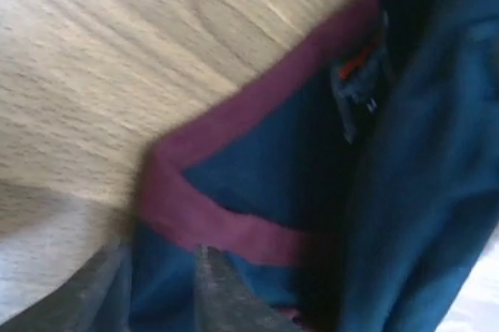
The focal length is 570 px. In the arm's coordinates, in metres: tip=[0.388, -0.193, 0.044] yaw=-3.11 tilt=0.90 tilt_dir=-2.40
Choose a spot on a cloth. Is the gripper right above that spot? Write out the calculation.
Cloth: pixel (417, 174)
Where the gripper would land: (95, 225)
Gap right in the image: about 0.108 m
Gap up in the image: about 0.002 m
Image right, in the arm's axes = (cos(yaw), sin(yaw)) = (cos(-3.11), sin(-3.11)) = (-1.000, -0.032)
Image up, in the arm's axes = (-sin(yaw), cos(yaw)) = (0.032, -1.000)
Move = gap right * image right + gap up * image up = 0.108 * (-1.000, -0.032) + 0.002 * (0.032, -1.000) = (-0.108, -0.005) m
New position = tip + move = (0.388, -0.193) + (-0.108, -0.005) = (0.280, -0.198) m
Distance to move = sqrt((-0.108)^2 + (-0.005)^2) = 0.108 m
Lined up (within 0.02 m)? 0.108 >= 0.02, so no
